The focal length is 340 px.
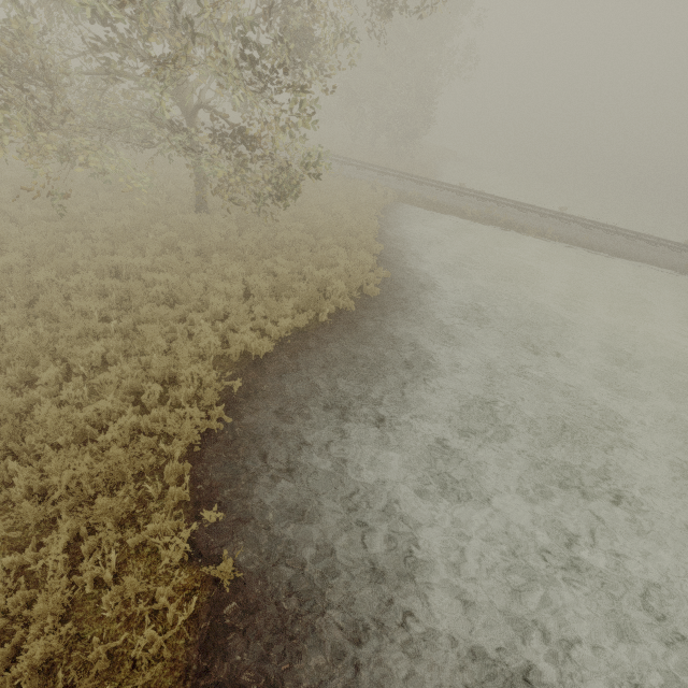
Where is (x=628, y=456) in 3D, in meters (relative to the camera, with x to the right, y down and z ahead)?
(6.85, 2.71, 8.29)

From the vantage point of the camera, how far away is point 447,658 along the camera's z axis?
4.57 m

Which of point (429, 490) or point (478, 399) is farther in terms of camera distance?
point (478, 399)

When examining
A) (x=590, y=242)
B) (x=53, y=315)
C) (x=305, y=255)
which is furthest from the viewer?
(x=590, y=242)

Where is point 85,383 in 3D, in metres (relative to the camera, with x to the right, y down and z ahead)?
(-5.03, 0.76, 6.70)

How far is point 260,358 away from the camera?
820 centimetres

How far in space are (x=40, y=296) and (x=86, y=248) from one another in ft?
8.88

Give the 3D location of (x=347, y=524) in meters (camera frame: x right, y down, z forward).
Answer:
(0.06, 2.97, 5.67)

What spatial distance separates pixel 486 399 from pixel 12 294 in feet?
37.8

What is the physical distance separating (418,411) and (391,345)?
7.60 feet

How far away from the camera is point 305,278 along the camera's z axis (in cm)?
1164

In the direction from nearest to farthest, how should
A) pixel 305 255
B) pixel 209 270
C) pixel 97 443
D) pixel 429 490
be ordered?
pixel 97 443 < pixel 429 490 < pixel 209 270 < pixel 305 255

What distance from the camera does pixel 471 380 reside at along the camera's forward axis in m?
9.25

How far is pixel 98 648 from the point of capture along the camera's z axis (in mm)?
3773

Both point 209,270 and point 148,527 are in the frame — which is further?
point 209,270

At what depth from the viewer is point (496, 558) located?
5758 millimetres

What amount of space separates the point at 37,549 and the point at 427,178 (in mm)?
26822

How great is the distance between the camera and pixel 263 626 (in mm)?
4398

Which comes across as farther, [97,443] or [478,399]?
[478,399]

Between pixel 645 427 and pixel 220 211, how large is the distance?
16495 millimetres

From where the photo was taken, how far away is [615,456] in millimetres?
8195
